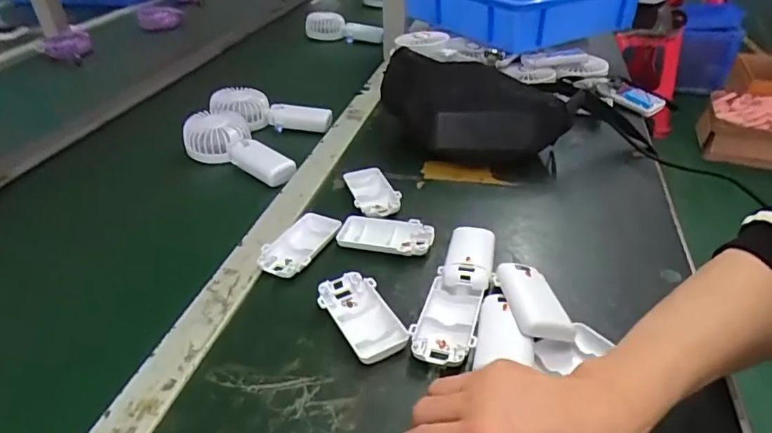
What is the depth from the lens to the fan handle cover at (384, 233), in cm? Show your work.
Edge pixels: (337, 234), (434, 239)
Actual size parallel to the image plane ≈ 9.8 cm
Apparent size = √((434 - 337)² + (239 - 234)²) = 97 px
Focal length ≈ 510 px
Distance = focal length × actual size / apparent size = 510 × 9.8 / 97 = 51.5 cm
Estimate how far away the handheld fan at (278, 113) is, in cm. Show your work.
Edge pixels: (210, 96), (328, 130)
Actual size parallel to the image plane ≈ 18.6 cm
Apparent size = √((328 - 210)² + (130 - 96)²) = 123 px
Distance = focal length × actual size / apparent size = 510 × 18.6 / 123 = 77.1 cm
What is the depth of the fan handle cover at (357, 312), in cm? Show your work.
Edge pixels: (337, 278), (389, 356)
Actual size parallel to the image plane ≈ 7.8 cm
Apparent size = √((389 - 337)² + (356 - 278)²) = 94 px
Distance = focal length × actual size / apparent size = 510 × 7.8 / 94 = 42.3 cm
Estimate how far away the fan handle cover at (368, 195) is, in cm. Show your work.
Edge pixels: (343, 175), (399, 209)
Actual size parallel to the image plane ≈ 7.6 cm
Apparent size = √((399 - 343)² + (209 - 175)²) = 66 px
Distance = focal length × actual size / apparent size = 510 × 7.6 / 66 = 58.7 cm
